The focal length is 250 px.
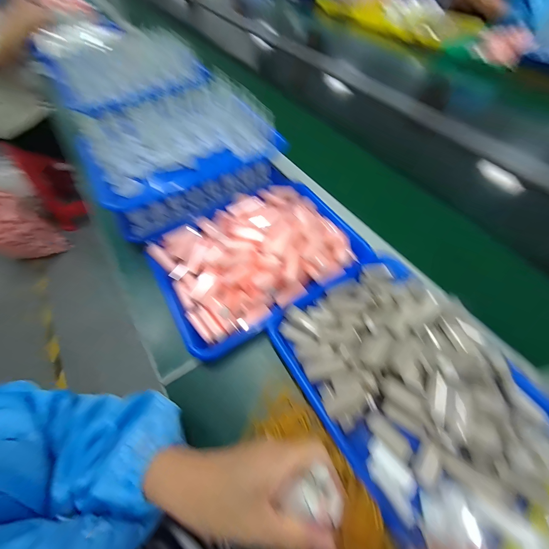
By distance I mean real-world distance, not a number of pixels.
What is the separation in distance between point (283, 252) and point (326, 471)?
260 millimetres

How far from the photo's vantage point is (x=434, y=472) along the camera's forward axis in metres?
0.276

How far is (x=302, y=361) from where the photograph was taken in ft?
1.112

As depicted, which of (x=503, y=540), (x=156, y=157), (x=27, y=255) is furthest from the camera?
(x=27, y=255)

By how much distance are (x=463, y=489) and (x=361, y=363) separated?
0.157 m

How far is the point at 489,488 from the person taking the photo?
10.01 inches

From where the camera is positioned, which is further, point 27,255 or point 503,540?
point 27,255

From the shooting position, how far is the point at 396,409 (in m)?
0.299

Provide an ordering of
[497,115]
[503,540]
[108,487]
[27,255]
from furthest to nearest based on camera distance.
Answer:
1. [27,255]
2. [497,115]
3. [503,540]
4. [108,487]

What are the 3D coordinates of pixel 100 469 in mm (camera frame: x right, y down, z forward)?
(-151, 170, 218)

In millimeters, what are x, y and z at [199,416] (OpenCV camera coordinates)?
(-102, 194, 341)

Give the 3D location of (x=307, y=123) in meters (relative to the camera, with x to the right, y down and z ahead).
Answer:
(0.063, -0.291, 0.482)

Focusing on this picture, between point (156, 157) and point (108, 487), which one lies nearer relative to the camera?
point (108, 487)

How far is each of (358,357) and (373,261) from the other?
0.168m

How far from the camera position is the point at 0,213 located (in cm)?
106.0

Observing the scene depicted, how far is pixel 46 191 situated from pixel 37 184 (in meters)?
0.044

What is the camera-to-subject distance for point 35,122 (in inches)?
37.08

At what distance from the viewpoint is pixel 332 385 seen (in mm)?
309

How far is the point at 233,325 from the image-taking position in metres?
0.358

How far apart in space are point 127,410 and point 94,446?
0.127 ft

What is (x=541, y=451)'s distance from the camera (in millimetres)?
274

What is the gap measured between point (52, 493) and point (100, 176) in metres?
0.423

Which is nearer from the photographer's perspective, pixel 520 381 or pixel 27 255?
pixel 520 381
